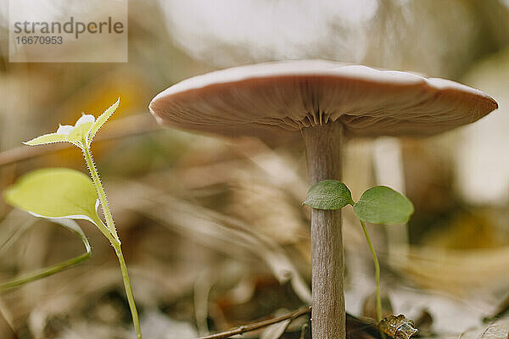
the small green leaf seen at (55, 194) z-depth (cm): 8.8
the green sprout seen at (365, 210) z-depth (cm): 9.2
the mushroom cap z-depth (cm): 8.7
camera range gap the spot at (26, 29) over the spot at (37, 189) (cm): 4.5
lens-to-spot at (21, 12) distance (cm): 13.2
